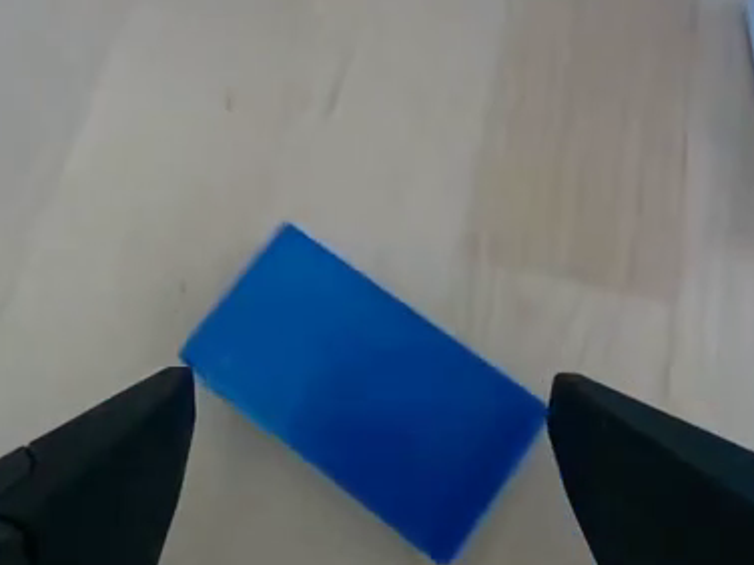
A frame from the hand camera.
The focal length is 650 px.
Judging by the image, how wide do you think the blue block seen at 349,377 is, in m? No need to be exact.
Around 0.03 metres.
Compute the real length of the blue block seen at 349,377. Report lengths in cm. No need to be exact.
Around 6 centimetres.
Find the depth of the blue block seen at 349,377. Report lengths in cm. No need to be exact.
Around 12 centimetres.
